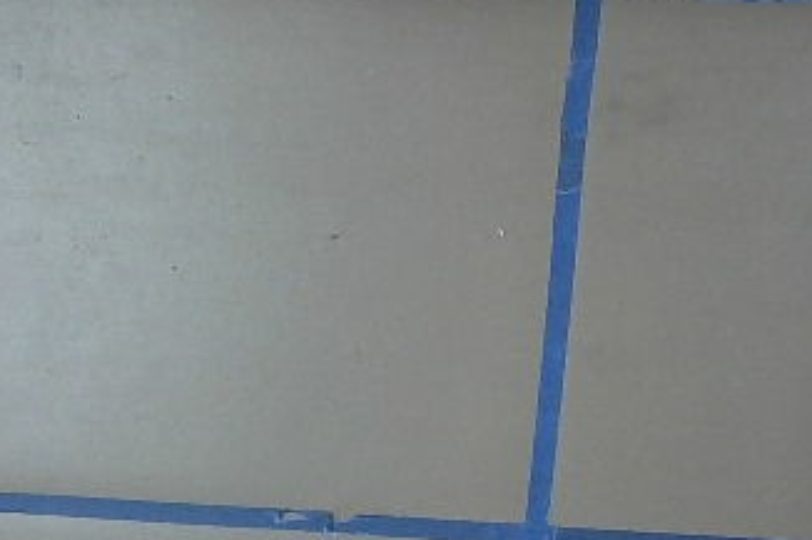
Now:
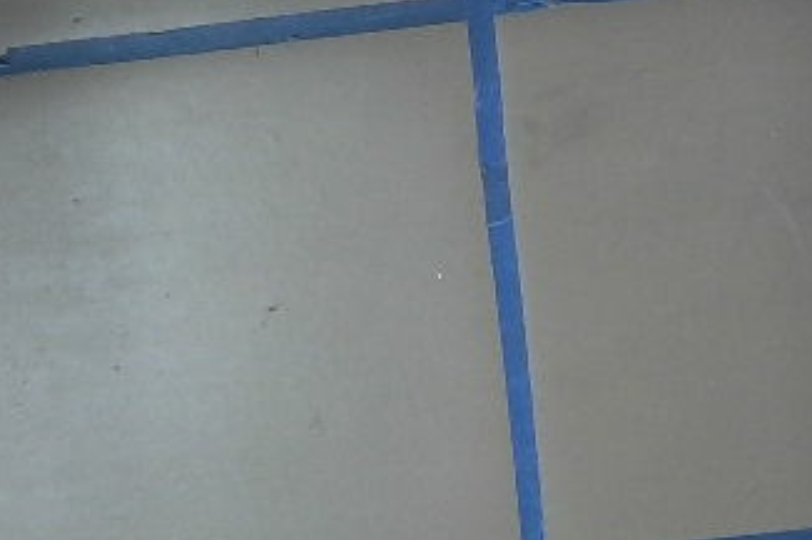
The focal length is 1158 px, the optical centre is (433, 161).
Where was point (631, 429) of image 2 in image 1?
[653, 414]
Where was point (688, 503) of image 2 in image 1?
[693, 497]
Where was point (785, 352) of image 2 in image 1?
out of view
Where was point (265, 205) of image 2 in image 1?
[350, 134]
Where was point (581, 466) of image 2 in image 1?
[598, 442]
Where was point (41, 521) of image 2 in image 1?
[67, 406]
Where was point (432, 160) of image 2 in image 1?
[516, 120]
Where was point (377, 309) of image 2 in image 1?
[435, 255]
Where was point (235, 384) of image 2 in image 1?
[284, 304]
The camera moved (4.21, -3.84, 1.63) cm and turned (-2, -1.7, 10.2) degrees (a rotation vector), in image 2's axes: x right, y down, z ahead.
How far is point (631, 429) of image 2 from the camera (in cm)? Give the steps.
In image 1: (653, 414)
Lens distortion: small
Corrected for the turn = (653, 414) rotated by (2, 1.7, -10.2) degrees = (725, 328)
Shift in y = 328 − 429 = -101 px
Pixels from centre = 328 − 161 = 167 px
Depth = (focal length × move down − pixels from centre × move ahead) / shift = (1158 × (-3.84) − 167 × 1.63) / (-101) = (-4446.72 − 272.21) / (-101) = -4718.93 / (-101) = 46.7 cm
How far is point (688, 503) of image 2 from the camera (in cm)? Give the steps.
In image 1: (693, 497)
Lens distortion: small
Corrected for the turn = (693, 497) rotated by (2, 1.7, -10.2) degrees = (779, 402)
Shift in y = 402 − 503 = -101 px
Pixels from centre = 402 − 161 = 241 px
Depth = (focal length × move down − pixels from centre × move ahead) / shift = (1158 × (-3.84) − 241 × 1.63) / (-101) = (-4446.72 − 392.83) / (-101) = -4839.55 / (-101) = 47.9 cm
